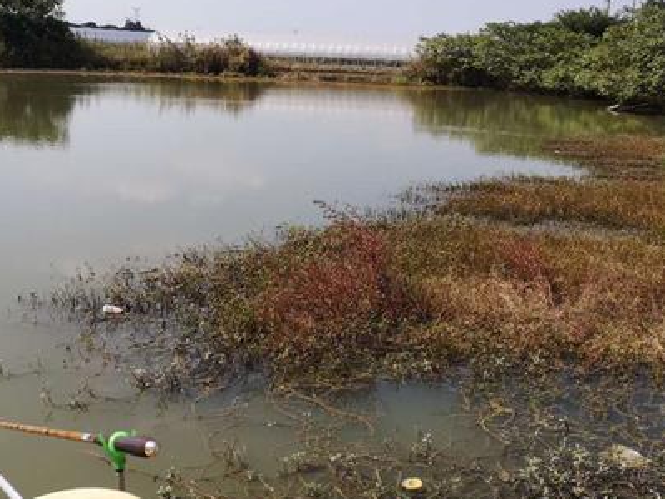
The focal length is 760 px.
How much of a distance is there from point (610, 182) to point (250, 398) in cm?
989

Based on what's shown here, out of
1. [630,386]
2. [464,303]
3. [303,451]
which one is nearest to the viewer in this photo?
[303,451]

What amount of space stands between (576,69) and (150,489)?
107 feet

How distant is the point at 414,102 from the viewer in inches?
1168

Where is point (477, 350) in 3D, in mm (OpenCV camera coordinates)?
(1158, 800, 5995)

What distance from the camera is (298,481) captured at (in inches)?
170

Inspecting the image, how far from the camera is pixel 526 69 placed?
1441 inches

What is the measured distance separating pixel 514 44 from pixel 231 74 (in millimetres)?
14091

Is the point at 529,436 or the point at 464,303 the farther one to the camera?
the point at 464,303

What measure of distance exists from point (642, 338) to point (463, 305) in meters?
1.50

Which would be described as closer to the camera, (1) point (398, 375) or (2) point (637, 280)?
(1) point (398, 375)

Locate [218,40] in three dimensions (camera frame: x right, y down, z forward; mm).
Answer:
(-5764, -10605, 39291)

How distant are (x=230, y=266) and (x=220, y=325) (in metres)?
1.51

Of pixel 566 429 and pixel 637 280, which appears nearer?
pixel 566 429

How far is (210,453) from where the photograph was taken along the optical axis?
182 inches

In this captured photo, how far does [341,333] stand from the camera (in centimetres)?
610

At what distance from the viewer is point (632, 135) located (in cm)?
2135

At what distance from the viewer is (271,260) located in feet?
25.8

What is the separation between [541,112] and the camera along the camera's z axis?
92.3ft

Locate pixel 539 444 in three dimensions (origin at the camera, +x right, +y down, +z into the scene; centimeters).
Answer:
(131, 123, 472)

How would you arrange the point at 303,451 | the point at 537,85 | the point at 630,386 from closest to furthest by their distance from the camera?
the point at 303,451
the point at 630,386
the point at 537,85

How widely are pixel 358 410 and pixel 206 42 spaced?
3660 centimetres

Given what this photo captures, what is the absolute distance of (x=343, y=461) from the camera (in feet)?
14.7
